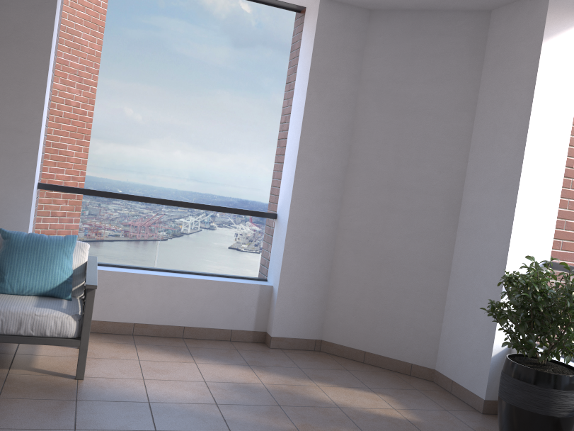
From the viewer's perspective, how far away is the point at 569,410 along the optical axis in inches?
135

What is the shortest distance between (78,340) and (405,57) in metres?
3.26

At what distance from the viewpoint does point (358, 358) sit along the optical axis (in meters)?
5.19

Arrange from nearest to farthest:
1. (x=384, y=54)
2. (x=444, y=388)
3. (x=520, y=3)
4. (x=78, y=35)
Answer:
(x=520, y=3) < (x=444, y=388) < (x=384, y=54) < (x=78, y=35)

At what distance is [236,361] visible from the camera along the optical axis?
4.72 meters

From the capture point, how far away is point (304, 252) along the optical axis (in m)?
5.24

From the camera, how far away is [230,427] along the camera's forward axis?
3442mm

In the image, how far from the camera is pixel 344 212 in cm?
529

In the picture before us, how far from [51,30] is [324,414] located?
128 inches

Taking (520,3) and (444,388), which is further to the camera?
(444,388)

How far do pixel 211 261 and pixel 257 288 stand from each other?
0.47m

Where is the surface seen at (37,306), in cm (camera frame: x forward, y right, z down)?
(385, -152, 56)

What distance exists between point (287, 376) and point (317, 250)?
1176 mm

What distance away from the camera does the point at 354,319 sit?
5219mm

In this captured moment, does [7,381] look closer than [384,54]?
Yes

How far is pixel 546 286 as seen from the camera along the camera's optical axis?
11.4 feet

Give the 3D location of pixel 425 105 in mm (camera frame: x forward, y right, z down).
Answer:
(4993, 1101, -878)

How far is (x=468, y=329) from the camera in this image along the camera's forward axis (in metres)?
4.55

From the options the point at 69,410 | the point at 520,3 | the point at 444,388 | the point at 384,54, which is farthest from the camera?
the point at 384,54

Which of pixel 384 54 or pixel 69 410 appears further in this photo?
pixel 384 54

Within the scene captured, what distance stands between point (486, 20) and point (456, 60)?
0.36m

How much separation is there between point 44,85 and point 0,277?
1426mm

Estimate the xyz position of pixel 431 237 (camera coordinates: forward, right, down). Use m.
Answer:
(4.94, 1.14, 0.17)
